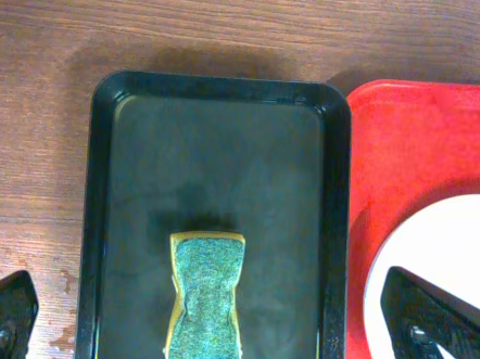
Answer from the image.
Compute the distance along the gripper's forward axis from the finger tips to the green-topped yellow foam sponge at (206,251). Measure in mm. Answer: Close to 131 mm.
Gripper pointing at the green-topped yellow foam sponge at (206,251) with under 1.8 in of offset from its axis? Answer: no
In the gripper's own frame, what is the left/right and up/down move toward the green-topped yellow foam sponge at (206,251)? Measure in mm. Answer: You'd move 3 mm left and 97 mm down.
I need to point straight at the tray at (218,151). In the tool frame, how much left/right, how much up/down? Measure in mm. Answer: Move 6 mm right and 46 mm down.
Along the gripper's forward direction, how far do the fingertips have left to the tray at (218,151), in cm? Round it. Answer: Around 19 cm forward.
